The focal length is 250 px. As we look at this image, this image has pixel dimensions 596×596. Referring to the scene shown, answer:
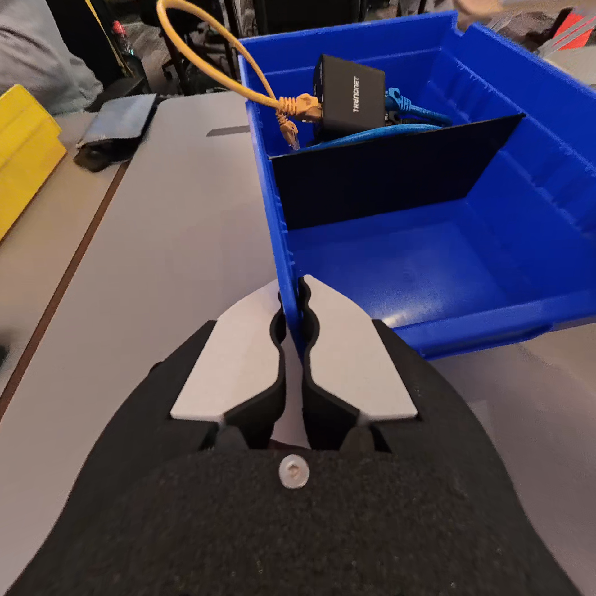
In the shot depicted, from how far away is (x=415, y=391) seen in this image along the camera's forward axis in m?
0.068

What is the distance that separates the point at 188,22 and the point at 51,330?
2813mm

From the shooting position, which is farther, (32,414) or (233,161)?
(233,161)

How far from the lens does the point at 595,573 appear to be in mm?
142

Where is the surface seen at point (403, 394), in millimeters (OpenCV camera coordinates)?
(29, 26, 68)

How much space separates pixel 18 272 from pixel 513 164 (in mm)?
542

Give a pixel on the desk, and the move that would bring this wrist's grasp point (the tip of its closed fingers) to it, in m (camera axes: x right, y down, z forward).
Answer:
(181, 225), offset (-0.150, -0.084, 0.180)

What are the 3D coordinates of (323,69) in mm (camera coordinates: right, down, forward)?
(18, -159, 174)

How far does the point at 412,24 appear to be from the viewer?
0.773 ft

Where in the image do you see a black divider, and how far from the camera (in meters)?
(380, 180), 0.210 meters

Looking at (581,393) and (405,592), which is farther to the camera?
(581,393)

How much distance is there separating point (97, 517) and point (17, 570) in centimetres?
23.2

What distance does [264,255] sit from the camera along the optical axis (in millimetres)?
286

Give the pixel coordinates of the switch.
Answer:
[351,97]

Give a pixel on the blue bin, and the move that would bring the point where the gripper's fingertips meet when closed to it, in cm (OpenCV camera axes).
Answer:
[516,180], offset (17.5, -8.4, 5.6)

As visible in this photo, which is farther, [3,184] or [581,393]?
[3,184]

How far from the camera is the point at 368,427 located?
0.061 m

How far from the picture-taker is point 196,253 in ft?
0.971

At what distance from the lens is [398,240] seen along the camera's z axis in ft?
0.759

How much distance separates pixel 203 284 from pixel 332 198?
16.0 cm

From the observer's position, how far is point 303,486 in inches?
1.87
